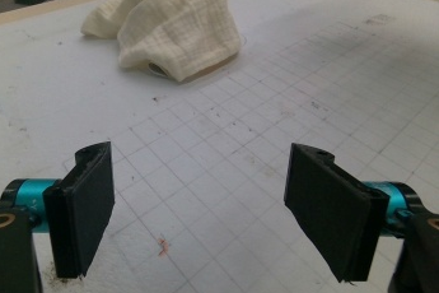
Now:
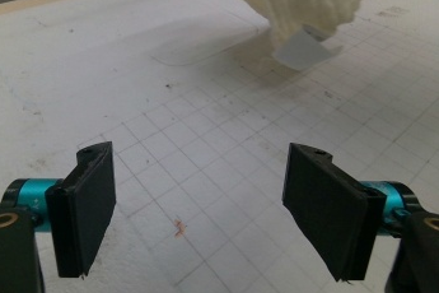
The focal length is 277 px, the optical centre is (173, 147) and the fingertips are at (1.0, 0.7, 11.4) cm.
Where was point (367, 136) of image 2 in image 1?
[353, 147]
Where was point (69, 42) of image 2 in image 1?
[57, 55]
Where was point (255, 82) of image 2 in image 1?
[242, 93]
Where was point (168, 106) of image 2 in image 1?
[155, 120]
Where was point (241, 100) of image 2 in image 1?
[228, 112]
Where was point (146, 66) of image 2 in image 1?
[134, 79]
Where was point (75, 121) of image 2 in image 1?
[61, 137]
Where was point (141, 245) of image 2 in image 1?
[124, 265]
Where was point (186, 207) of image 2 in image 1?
[170, 224]
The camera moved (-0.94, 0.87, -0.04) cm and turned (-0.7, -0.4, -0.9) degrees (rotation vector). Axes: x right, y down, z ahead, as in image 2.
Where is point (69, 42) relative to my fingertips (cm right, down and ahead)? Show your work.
In image 1: (57, 55)
Lens distortion: small
Without the rotation = (57, 55) rotated by (0.7, 0.4, 0.9) degrees = (60, 50)
Disparity in x = 60 - 69 = -9 px, too small to triangulate
Depth ≈ 30.3 cm
Right of the camera ≈ -11.5 cm
Down from the camera ≈ -11.6 cm
From the fingertips = (right, down, depth) - fingertips = (-11.5, -11.6, 30.3) - (1.0, 0.7, 11.4) = (-12.5, -12.3, 18.9) cm
If I closed now, would that point be between the fingertips? no
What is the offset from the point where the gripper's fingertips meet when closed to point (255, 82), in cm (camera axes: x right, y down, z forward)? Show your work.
In image 1: (242, 93)
Lens distortion: small
Without the rotation = (242, 93) rotated by (0.7, 0.4, 0.9) degrees = (245, 90)
Disparity in x = 245 - 255 = -10 px
Pixels from centre = 245 - 173 = 72 px
Depth = (focal length × move right - pixels from centre × move ahead) / disparity = (277 × (-0.94) - 72 × (-0.04)) / (-10) = (-260.38 - (-2.88)) / (-10) = -257.5 / (-10) = 25.8 cm
Right of the camera = (x - centre x) × depth / focal length = (255 - 173) × 25.8 / 277 = 7.6 cm
Down from the camera = (y - centre y) × depth / focal length = (82 - 147) × 25.8 / 277 = -6.1 cm
From the fingertips = (right, down, depth) - fingertips = (7.6, -6.1, 25.8) - (1.0, 0.7, 11.4) = (6.6, -6.8, 14.4) cm
If I closed now, would that point be between the fingertips? no
